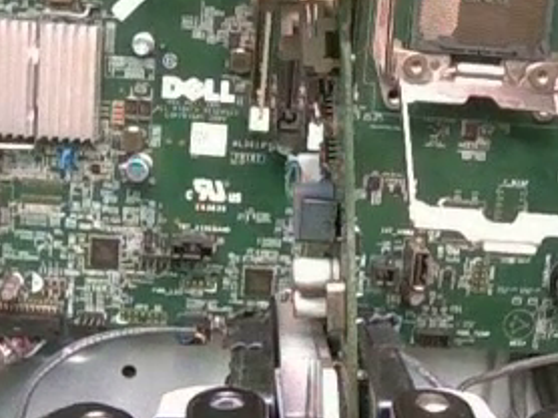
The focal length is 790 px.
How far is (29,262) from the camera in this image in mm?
298

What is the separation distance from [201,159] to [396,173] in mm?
72

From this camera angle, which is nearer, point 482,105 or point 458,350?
point 482,105

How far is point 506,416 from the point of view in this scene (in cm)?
34.4

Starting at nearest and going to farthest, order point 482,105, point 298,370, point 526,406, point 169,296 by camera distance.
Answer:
point 298,370, point 482,105, point 169,296, point 526,406

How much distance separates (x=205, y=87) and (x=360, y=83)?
0.184ft

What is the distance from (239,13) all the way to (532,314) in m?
0.162

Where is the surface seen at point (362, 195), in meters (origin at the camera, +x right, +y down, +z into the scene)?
(0.031, -0.005, 0.298)

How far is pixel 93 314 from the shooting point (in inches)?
11.98

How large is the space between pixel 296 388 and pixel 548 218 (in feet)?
0.485

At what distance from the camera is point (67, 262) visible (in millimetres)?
299

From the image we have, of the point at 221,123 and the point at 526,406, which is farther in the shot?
the point at 526,406

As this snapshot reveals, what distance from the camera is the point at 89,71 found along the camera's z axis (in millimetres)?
272

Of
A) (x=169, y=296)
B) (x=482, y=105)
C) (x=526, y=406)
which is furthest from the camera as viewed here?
(x=526, y=406)

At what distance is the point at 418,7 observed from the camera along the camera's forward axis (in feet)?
0.911

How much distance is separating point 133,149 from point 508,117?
0.139m

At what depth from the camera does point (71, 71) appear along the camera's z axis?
0.892 feet

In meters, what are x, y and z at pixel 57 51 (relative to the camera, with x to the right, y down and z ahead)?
(-0.077, -0.055, 0.269)

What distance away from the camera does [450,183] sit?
29.8 cm

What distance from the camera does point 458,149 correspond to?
0.295m

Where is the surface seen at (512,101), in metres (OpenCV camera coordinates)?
(0.083, -0.038, 0.278)

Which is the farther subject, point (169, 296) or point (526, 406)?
point (526, 406)

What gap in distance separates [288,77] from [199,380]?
13.2cm
